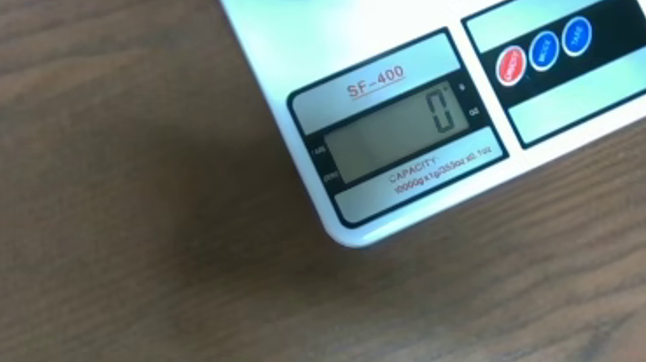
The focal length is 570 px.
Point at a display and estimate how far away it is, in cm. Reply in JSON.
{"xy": [421, 121], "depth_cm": 21.2}
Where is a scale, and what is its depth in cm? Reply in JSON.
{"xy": [452, 35], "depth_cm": 21.6}
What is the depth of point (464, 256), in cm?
22.0
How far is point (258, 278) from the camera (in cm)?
21.9
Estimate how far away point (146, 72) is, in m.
0.235
